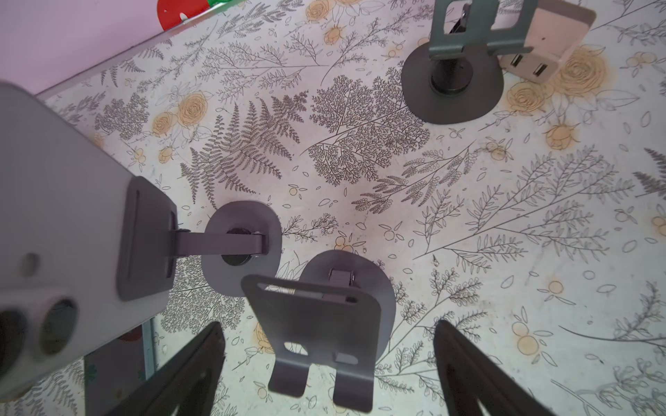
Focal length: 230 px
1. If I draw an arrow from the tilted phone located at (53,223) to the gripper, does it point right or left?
right
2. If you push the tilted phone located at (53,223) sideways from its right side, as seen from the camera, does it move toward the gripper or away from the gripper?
away from the gripper
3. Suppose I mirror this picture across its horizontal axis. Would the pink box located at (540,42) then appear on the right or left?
right
